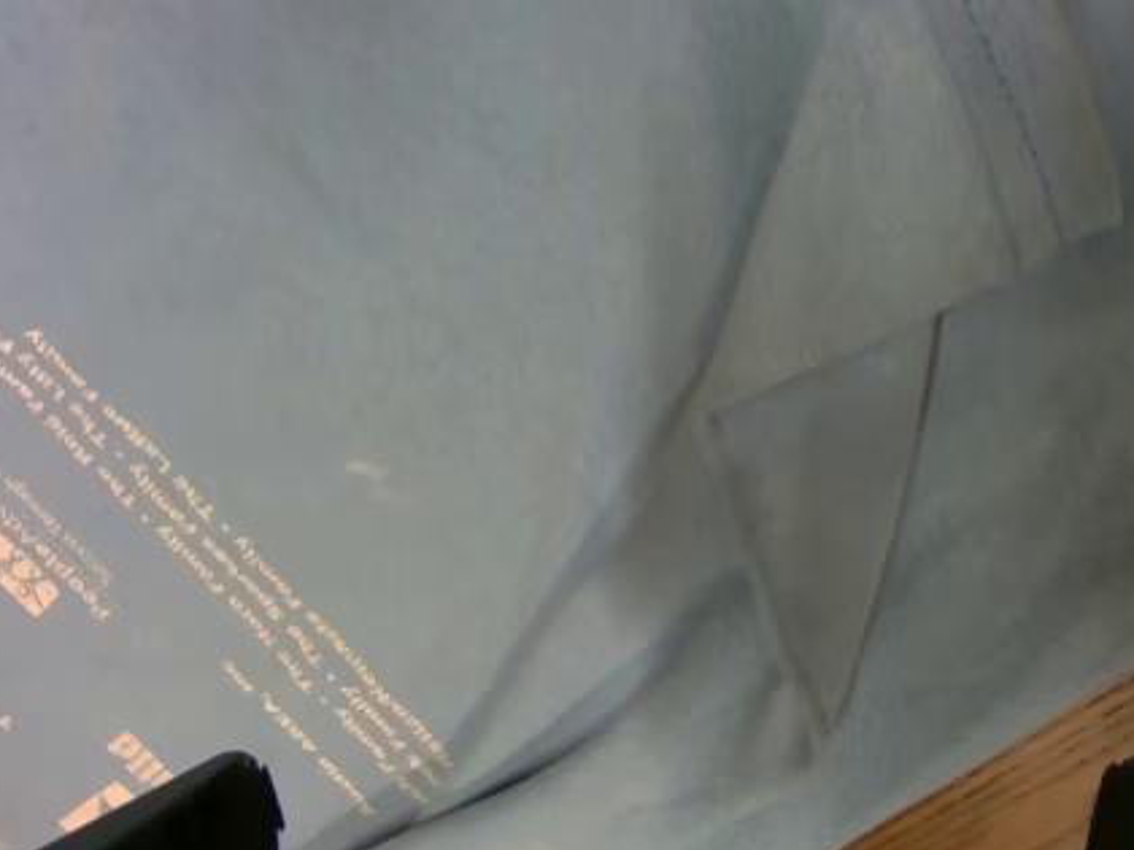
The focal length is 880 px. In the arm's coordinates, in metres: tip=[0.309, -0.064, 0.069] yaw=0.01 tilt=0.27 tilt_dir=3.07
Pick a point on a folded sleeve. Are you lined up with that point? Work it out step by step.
Folded sleeve: at (868, 514)
Where the gripper would land: (796, 514)
Offset right in the image ≈ 0.013 m
Offset up in the image ≈ 0.002 m
Image right, in the arm's axes = (cos(yaw), sin(yaw)) = (cos(0.01), sin(0.01)) = (1.000, 0.010)
Image up, in the arm's axes = (-sin(yaw), cos(yaw)) = (-0.010, 1.000)
Move = offset right · image right + offset up · image up = 0.013 · (1.000, 0.010) + 0.002 · (-0.010, 1.000) = (0.013, 0.002) m
New position = tip + move = (0.309, -0.064) + (0.013, 0.002) = (0.322, -0.062) m
Distance to move = √(0.013² + 0.002²) = 0.013 m
Lined up (within 0.02 m)? 0.013 < 0.02, so yes
